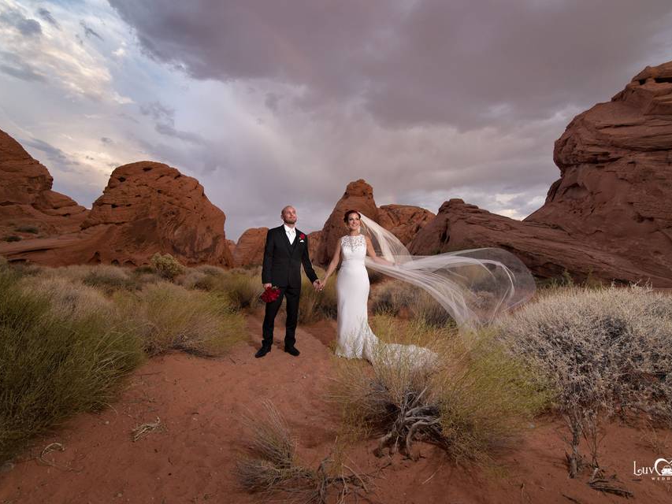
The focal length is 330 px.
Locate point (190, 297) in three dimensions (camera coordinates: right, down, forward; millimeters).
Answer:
(-2563, 803, 5995)

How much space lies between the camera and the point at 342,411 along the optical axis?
3234 mm

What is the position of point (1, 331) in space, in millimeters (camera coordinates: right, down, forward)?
(-2688, 640, 2802)

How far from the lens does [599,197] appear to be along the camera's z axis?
47.7 feet

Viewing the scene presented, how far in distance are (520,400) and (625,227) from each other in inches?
602

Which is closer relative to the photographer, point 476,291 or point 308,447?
point 308,447

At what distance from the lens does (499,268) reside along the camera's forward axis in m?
5.33

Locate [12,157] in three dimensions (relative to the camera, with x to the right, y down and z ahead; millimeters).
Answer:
(-25862, -7532, 27788)

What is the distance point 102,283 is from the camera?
31.9ft

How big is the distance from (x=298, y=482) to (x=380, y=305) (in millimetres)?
6718

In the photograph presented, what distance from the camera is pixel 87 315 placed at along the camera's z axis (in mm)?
4030

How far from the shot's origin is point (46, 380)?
8.78 ft

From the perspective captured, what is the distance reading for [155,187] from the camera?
18.2 m

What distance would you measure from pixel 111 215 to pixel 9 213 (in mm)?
14266

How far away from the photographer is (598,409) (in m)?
3.39

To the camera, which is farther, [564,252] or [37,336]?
[564,252]

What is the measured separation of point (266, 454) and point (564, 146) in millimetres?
19996

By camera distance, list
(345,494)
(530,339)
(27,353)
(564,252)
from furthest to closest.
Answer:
(564,252)
(530,339)
(27,353)
(345,494)

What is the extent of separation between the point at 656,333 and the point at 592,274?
9988 mm

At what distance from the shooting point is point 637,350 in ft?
11.9

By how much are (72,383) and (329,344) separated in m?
4.21

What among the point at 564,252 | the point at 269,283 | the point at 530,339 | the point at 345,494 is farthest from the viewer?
the point at 564,252

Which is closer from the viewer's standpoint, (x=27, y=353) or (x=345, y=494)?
(x=345, y=494)
